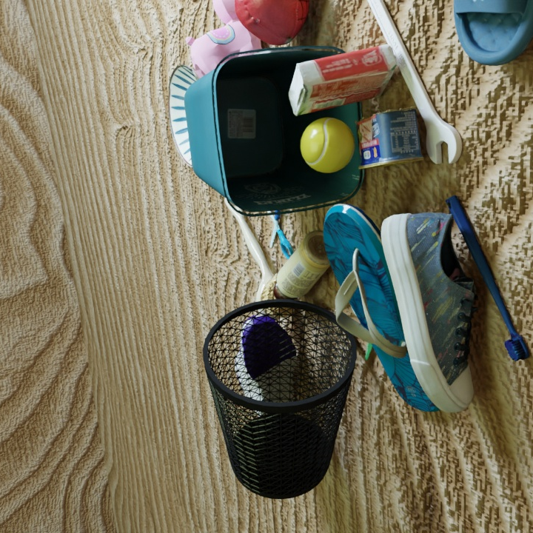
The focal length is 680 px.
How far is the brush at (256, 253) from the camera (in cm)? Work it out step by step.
Edge pixels: (226, 200), (258, 301)
Physical span across the line of sight ≈ 18.3 cm
Span in the image = √((258 − 226)² + (301 − 200)²) = 106 px
Distance = focal length × physical span / span in the image = 680 × 18.3 / 106 = 117.4 cm
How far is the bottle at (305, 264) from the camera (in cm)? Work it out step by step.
Edge pixels: (322, 232), (274, 295)
Physical span across the line of sight ≈ 12.0 cm
Span in the image = √((322 − 274)² + (295 − 232)²) = 79 px
Distance = focal length × physical span / span in the image = 680 × 12.0 / 79 = 103.3 cm
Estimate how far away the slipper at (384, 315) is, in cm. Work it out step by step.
Edge pixels: (343, 204), (410, 406)
Physical span across the line of sight ≈ 25.5 cm
Span in the image = √((410 − 343)² + (406 − 204)²) = 213 px
Distance = focal length × physical span / span in the image = 680 × 25.5 / 213 = 81.4 cm
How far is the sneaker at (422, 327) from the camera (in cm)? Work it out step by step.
Edge pixels: (411, 213), (458, 412)
Physical span across the line of sight ≈ 22.3 cm
Span in the image = √((458 − 411)² + (412 − 213)²) = 204 px
Distance = focal length × physical span / span in the image = 680 × 22.3 / 204 = 74.3 cm
